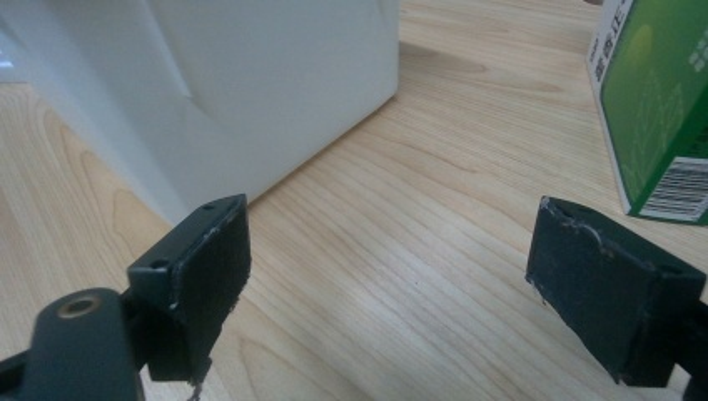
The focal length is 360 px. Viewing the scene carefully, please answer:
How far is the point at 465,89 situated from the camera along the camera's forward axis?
9.23 inches

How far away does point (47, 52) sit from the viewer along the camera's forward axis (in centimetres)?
10.0

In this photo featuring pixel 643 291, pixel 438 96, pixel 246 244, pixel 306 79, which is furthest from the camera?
pixel 438 96

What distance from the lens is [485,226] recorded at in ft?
0.518

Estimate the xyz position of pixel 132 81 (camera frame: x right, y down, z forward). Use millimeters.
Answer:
(-69, -37, 113)

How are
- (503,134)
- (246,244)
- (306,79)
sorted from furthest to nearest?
(503,134) > (306,79) > (246,244)

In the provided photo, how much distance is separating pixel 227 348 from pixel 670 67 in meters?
0.190

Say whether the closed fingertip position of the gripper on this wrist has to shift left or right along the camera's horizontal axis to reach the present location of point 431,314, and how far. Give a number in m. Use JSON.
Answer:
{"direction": "right", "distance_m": 0.020}

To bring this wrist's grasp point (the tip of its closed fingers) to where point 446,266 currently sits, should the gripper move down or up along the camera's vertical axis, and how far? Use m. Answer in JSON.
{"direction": "down", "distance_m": 0.020}

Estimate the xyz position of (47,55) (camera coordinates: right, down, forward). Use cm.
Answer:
(-8.5, -4.0, 10.0)

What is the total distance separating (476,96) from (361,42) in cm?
8.7

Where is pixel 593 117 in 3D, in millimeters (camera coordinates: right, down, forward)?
(134, -46, 201)

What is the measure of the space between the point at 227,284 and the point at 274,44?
10.4cm

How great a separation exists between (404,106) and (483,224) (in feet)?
0.334

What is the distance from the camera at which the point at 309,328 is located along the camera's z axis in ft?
0.441

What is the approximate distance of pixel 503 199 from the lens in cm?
16.7

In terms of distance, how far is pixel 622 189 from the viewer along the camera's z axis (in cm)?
15.9

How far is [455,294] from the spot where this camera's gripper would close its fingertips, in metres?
0.049

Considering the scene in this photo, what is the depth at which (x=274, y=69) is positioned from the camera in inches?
5.93

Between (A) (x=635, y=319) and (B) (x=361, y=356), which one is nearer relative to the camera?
(A) (x=635, y=319)

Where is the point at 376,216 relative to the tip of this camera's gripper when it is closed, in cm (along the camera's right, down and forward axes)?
(0.2, 0.1, 5.6)

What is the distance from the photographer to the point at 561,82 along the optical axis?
22.7 cm

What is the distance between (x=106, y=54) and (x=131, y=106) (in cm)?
1.7

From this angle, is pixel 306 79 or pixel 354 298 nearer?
pixel 354 298

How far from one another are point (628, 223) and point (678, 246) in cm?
1.8

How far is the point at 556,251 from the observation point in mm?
85

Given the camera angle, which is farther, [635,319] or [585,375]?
[585,375]
